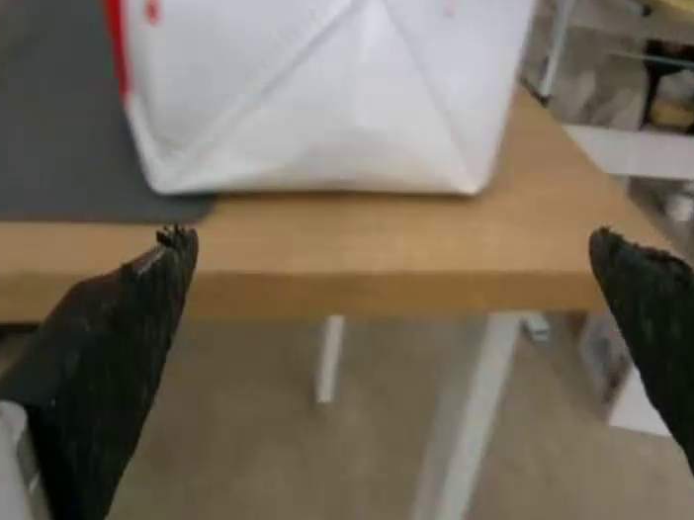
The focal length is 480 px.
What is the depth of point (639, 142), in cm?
148.2
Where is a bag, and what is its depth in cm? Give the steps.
Position in the image: (317, 37)
Edges: (114, 42), (524, 42)
Size in pixels = 524 - 114 = 410 px
Physical size: about 23.6 cm
Depth = focal length * physical size / size in pixels = 480 * 23.6 / 410 = 27.6 cm
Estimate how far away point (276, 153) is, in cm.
27.7
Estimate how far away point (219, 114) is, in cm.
26.2
